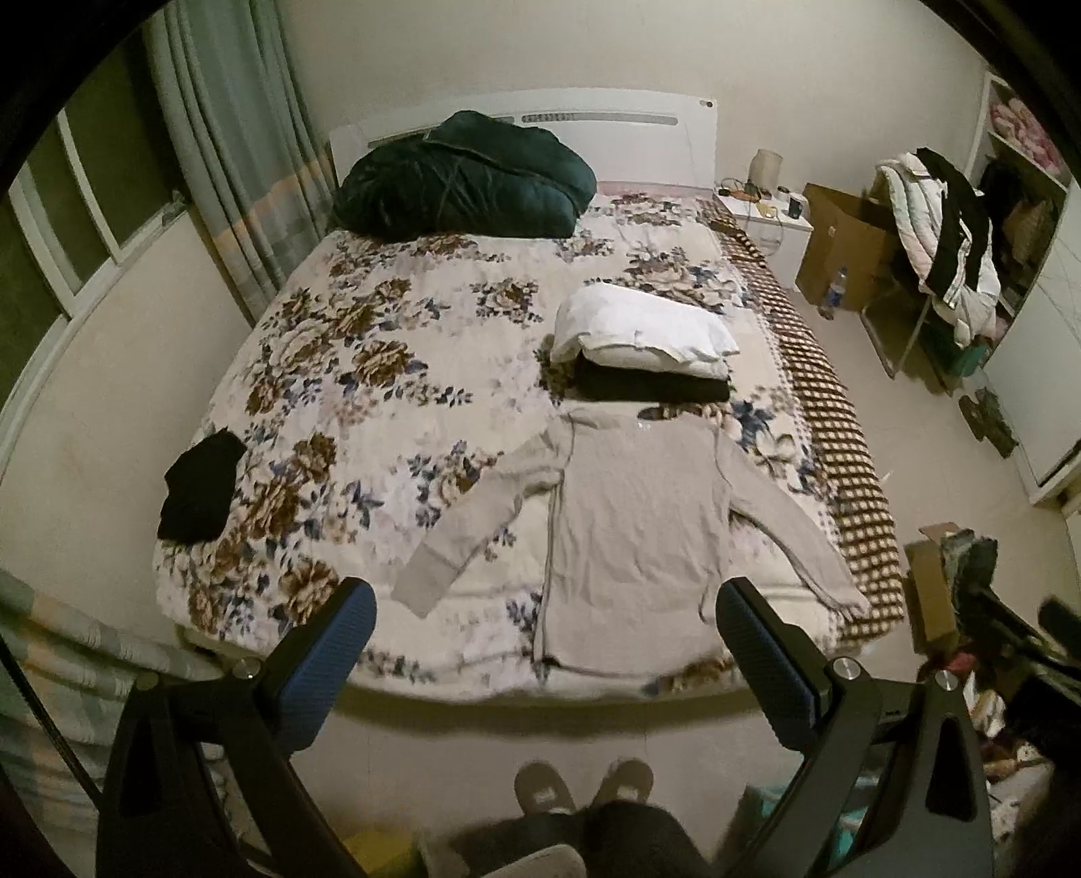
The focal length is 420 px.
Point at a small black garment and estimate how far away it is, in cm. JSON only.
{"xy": [594, 382], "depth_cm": 83.9}
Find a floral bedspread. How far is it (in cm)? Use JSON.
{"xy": [396, 367], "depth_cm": 92.8}
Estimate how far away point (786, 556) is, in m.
0.63
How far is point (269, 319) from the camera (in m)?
1.10
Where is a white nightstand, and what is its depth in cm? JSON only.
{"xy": [782, 239], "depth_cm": 149.7}
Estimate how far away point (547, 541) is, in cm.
69.2
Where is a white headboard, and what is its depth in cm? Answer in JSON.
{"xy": [632, 135], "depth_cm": 137.7}
